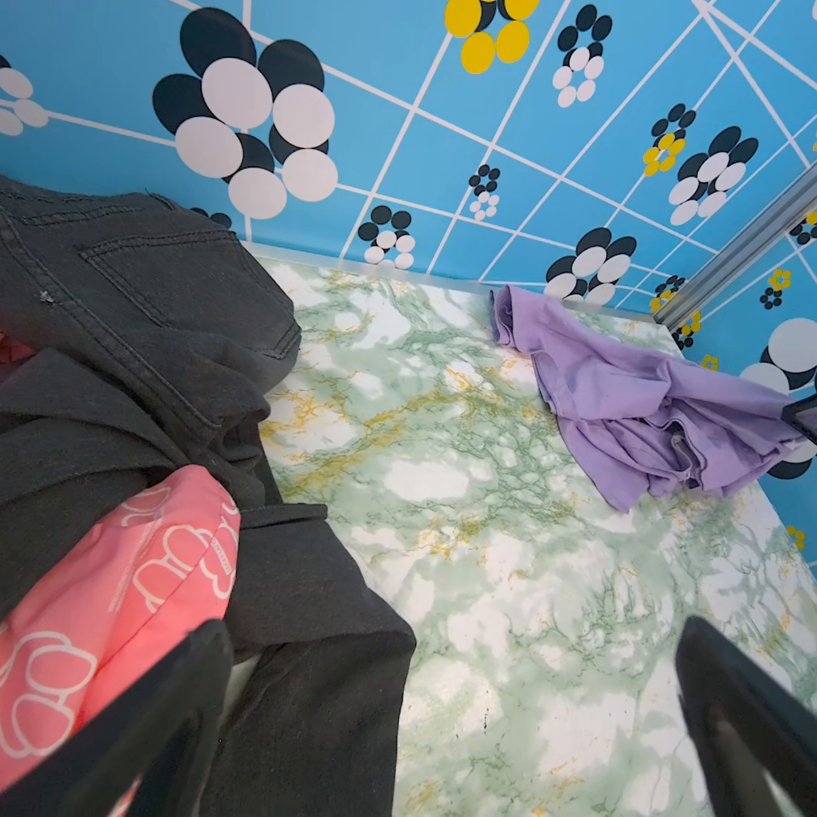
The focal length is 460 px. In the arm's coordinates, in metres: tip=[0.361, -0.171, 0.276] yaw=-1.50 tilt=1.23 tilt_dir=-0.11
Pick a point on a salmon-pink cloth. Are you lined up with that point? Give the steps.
Salmon-pink cloth: at (143, 580)
Spot straight below the gripper: (250, 751)
Error right in the picture ≈ -0.074 m
Error up in the picture ≈ 0.049 m
Picture right, in the arm's axes = (cos(yaw), sin(yaw)) = (cos(-1.50), sin(-1.50)) = (0.071, -0.997)
Picture up, in the arm's axes = (-sin(yaw), cos(yaw)) = (0.997, 0.071)
Move = error right × picture right + error up × picture up = -0.074 × (0.071, -0.997) + 0.049 × (0.997, 0.071) = (0.044, 0.077) m
Target = tip + move = (0.361, -0.171) + (0.044, 0.077) = (0.405, -0.094) m
Length of the move = √(0.044² + 0.077²) = 0.089 m
Lined up (within 0.02 m)? 0.089 ≥ 0.02, so no
